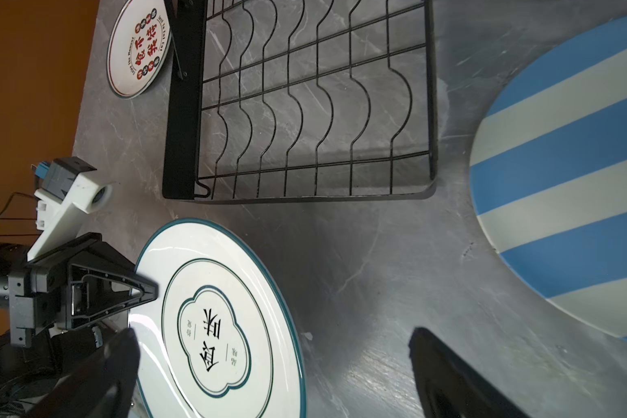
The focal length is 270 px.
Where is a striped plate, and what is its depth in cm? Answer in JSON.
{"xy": [571, 158], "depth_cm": 19.6}
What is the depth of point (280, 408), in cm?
18.5
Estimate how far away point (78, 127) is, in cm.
63.5
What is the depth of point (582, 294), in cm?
18.6
